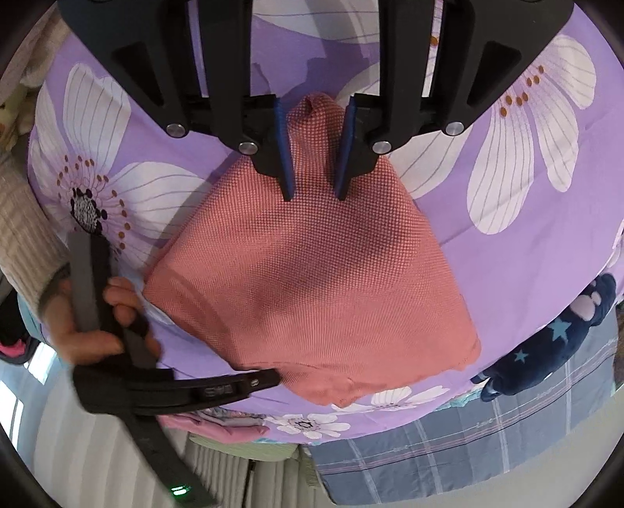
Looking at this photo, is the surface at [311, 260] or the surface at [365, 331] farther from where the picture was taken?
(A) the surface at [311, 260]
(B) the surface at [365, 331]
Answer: B
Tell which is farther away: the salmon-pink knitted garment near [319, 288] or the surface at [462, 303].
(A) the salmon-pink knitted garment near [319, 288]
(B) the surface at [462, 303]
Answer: B
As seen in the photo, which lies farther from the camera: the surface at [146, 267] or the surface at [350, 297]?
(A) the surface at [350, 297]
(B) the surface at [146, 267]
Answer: B
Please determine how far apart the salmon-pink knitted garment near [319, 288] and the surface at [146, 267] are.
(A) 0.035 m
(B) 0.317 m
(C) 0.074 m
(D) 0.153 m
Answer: D
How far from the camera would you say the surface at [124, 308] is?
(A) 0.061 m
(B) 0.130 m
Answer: B
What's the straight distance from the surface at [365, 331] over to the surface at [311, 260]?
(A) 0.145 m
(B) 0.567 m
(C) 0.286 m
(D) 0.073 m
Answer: D
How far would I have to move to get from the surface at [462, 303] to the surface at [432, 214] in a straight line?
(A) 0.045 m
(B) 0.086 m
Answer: B
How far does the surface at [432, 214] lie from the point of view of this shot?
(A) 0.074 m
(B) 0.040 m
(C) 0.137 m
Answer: C
